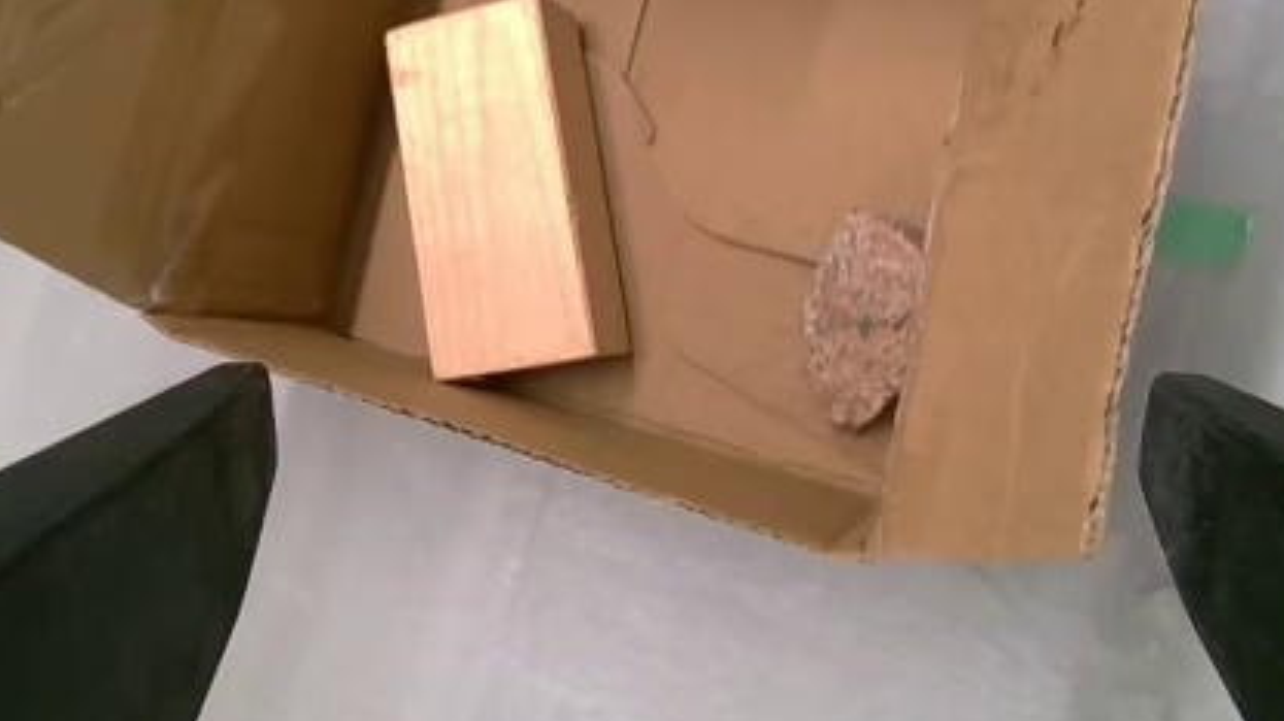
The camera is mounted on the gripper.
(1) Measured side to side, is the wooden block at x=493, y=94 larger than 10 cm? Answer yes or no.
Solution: No.
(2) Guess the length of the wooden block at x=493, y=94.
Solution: 11.9 cm.
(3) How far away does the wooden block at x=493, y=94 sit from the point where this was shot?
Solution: It's 39.3 cm away.
